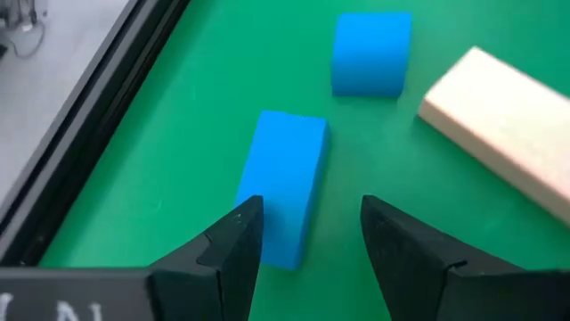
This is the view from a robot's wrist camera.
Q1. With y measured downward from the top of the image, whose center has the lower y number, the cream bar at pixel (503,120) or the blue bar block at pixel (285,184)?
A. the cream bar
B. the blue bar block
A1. A. the cream bar

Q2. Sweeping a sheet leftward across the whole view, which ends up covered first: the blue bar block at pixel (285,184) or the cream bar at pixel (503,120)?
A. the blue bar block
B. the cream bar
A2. B. the cream bar

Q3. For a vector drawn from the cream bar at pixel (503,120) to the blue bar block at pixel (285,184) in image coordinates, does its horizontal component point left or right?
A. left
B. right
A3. A. left

